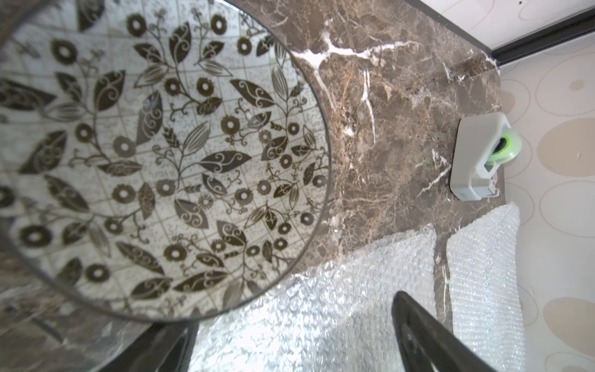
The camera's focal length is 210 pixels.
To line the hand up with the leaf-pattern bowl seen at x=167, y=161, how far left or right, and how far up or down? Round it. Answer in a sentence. For a straight-on approach to the leaf-pattern bowl seen at x=167, y=161, shift the end effector 0.07 meters left and 0.05 meters up.
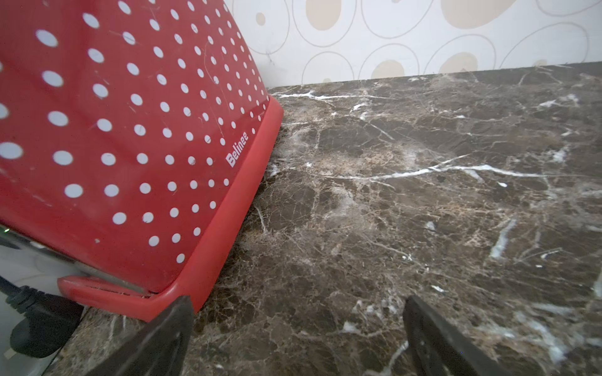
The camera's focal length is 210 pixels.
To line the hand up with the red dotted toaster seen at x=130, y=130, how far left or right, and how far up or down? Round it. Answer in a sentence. For a straight-on approach to the red dotted toaster seen at x=130, y=130, shift the end effector 0.10 meters left and 0.06 meters up.
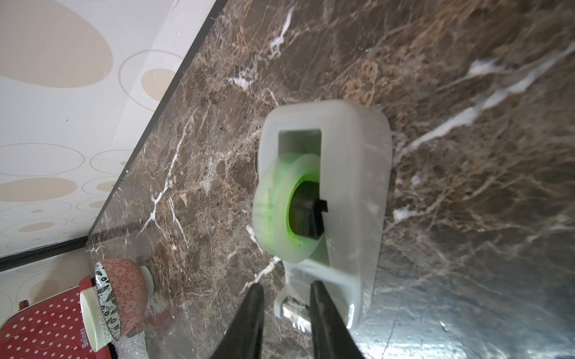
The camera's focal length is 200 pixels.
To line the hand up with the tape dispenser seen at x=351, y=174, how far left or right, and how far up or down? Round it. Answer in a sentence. For a straight-on approach to the tape dispenser seen at x=351, y=174, shift the end effector 0.02 meters right and 0.05 meters up.
